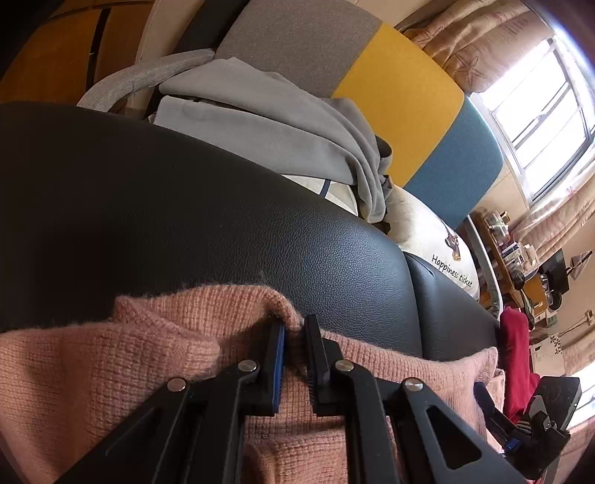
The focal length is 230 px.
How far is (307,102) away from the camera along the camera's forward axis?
16.87 inches

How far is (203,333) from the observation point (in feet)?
0.319

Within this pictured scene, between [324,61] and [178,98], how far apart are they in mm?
437

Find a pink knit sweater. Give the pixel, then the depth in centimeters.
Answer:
[123,357], 6.6 centimeters

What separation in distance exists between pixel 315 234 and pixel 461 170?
0.820 metres

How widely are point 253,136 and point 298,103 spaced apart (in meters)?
0.149

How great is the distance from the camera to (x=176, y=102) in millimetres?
308

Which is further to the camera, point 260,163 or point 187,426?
point 260,163

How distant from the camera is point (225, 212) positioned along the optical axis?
0.167 meters

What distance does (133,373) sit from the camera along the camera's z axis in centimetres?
6.6

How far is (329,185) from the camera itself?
1.490ft

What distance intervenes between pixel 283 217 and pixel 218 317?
0.368 ft

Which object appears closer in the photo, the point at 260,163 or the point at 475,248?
the point at 260,163

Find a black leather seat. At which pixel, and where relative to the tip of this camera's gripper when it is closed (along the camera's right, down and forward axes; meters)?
(186,209), offset (-0.077, -0.069, 0.021)

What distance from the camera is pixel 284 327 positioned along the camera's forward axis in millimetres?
109

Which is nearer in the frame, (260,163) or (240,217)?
(240,217)

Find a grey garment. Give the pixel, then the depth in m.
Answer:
(279, 123), 0.381 m

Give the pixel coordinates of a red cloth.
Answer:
(515, 357)

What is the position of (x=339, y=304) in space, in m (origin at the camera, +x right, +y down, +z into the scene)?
(0.037, 0.038, 0.174)

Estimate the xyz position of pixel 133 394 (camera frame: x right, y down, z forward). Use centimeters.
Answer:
(-6.4, 5.5, 6.2)

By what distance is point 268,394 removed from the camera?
0.065 meters
